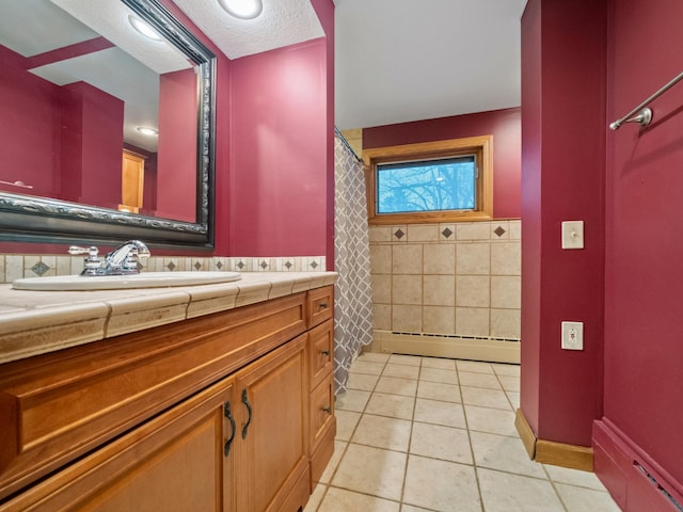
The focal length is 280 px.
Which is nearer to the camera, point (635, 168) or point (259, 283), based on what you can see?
point (259, 283)

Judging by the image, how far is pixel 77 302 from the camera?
0.40 metres

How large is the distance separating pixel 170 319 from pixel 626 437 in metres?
1.54

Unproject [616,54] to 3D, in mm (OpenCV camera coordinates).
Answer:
(1083, -793, 1121)

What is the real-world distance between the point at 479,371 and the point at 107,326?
245 cm

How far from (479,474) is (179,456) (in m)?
1.22

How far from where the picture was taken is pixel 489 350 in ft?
7.91

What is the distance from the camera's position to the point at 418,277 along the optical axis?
8.50 ft

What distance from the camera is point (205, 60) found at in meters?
1.36

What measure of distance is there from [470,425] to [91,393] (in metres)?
1.69

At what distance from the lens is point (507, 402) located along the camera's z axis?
1761mm

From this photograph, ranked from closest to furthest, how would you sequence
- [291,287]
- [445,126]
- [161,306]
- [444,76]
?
1. [161,306]
2. [291,287]
3. [444,76]
4. [445,126]

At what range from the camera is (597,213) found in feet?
3.87

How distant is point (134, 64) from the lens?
1.09m

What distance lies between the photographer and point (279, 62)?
57.4 inches

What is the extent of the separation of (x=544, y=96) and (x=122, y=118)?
67.2 inches

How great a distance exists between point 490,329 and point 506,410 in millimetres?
849

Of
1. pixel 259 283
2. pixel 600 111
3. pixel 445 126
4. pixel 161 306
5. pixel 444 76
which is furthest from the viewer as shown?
pixel 445 126

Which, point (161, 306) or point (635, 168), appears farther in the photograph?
point (635, 168)

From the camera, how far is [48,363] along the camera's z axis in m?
0.34

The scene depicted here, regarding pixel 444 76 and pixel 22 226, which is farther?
pixel 444 76

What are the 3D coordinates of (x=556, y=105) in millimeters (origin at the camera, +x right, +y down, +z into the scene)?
(922, -648, 1221)

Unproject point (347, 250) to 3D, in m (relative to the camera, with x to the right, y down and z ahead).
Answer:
(0.04, -0.04, 1.94)
